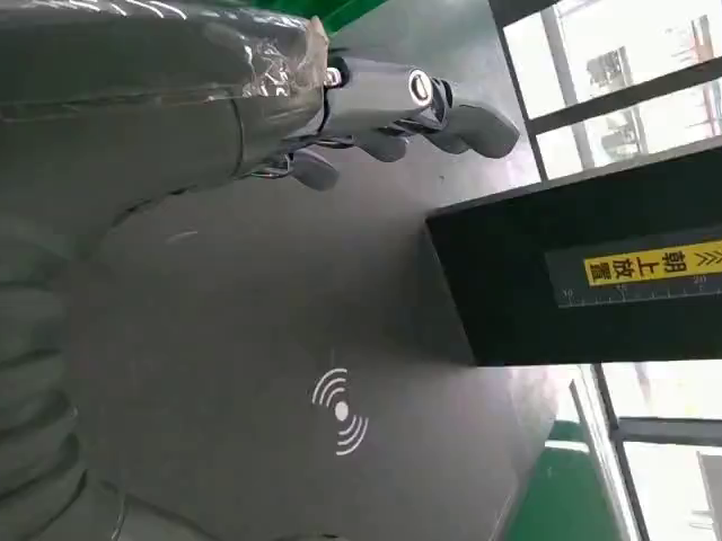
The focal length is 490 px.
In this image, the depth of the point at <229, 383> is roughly 9 inches.
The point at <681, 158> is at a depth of 11 inches.
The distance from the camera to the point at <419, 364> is 15 inches.
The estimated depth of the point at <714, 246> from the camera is 11 inches.
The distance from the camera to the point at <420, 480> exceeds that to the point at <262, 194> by 3 inches.
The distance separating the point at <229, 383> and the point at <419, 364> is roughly 7 inches.
